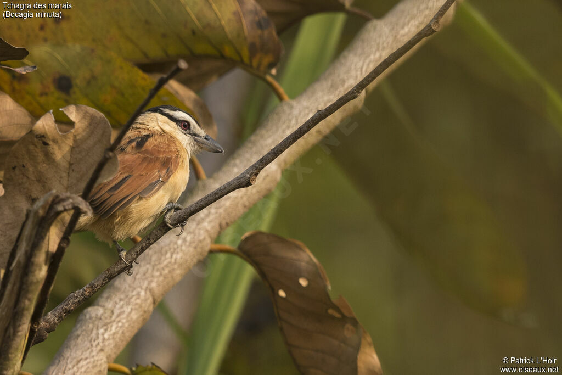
Input: How long would a straight line from point (462, 265) to the bird at pixel (146, 174) be, in millimeters?
Output: 267
Input: How long would a straight line from point (105, 3) to point (158, 195) be, in millimeters?
Output: 122
Input: Compare point (105, 3) with point (26, 250): which one is closer to the camera?
Output: point (26, 250)
Input: Where along the depth axis is the bird at pixel (146, 174), counting from the camera, in millimeters?
Output: 517
Input: How far is point (462, 265) from me, looking through this camera, in millimeters?
Output: 646
Input: depth of point (158, 195)
Answer in millimeters.
Output: 521
